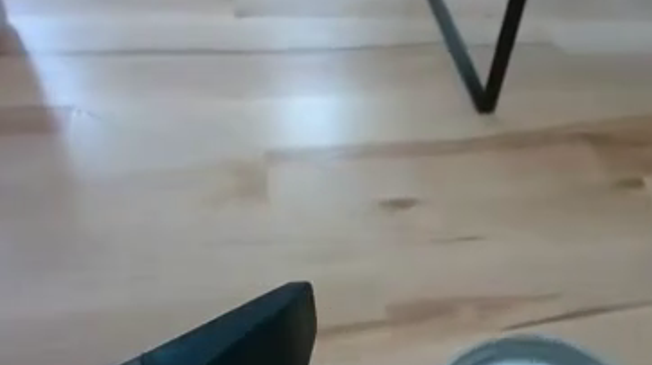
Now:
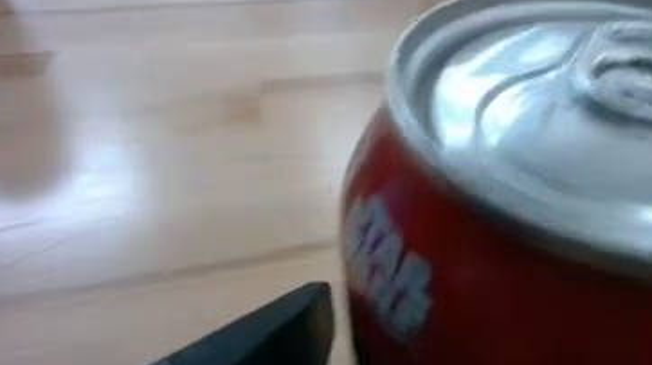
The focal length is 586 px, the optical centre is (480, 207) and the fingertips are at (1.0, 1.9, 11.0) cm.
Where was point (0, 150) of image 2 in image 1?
[24, 223]
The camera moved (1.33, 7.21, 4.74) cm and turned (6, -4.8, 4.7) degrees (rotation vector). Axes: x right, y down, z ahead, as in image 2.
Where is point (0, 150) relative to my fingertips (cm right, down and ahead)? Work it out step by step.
In image 1: (24, 223)
Lens distortion: small
Without the rotation = (24, 223) rotated by (-6, 4.8, -4.7) degrees = (99, 316)
Disparity in y = 316 − 150 = 166 px
Pixels from centre = 316 − 207 = 109 px
Depth = (focal length × move down − pixels from centre × move ahead) ÷ disparity = (586 × 7.21 − 109 × 4.74) ÷ 166 = (4225.06 − 516.66) ÷ 166 = 3708.4 ÷ 166 = 22.3 cm
Right of the camera ≈ -18.6 cm
Down from the camera ≈ -2.2 cm
Offset = (right, down, depth) − fingertips = (-18.6, -2.2, 22.3) − (1.0, 1.9, 11.0) = (-19.6, -4.1, 11.3) cm
Between the fingers? no
